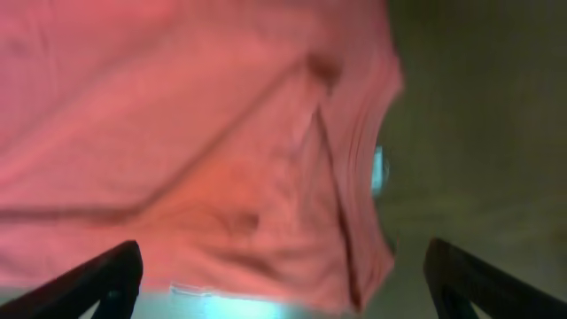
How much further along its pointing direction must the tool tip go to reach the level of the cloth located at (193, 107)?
About 19 centimeters.
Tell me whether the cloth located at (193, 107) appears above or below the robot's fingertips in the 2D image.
Above.
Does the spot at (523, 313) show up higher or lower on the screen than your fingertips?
Lower.
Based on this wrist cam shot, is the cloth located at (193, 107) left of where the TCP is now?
Yes.
